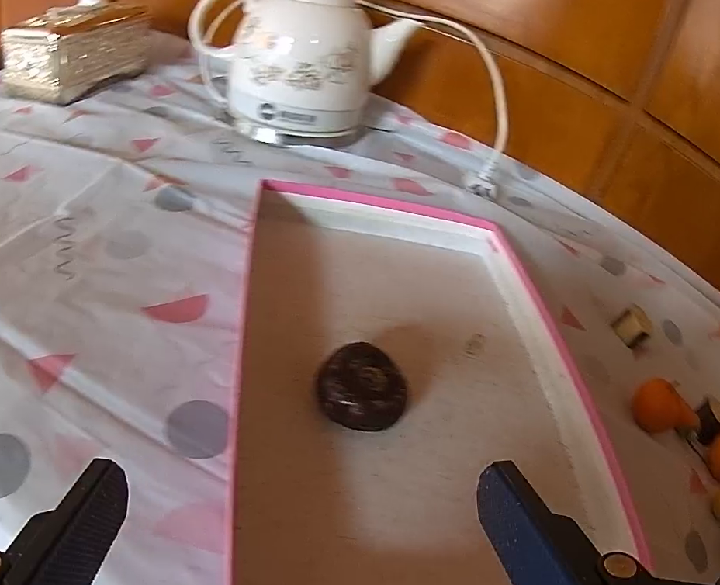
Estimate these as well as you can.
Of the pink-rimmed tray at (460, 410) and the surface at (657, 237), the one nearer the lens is the pink-rimmed tray at (460, 410).
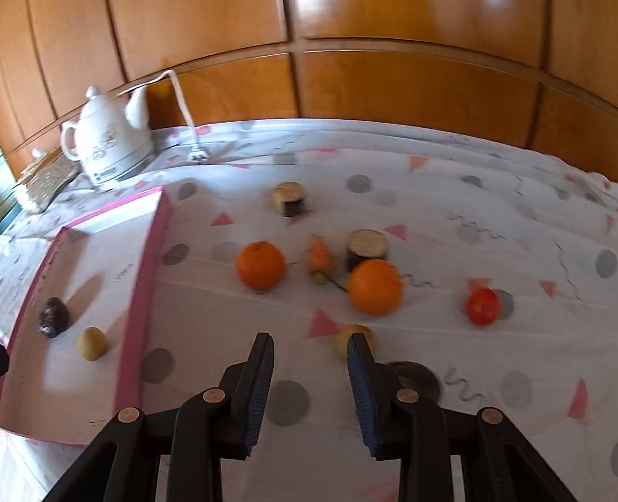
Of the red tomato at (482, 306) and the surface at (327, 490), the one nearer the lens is the surface at (327, 490).
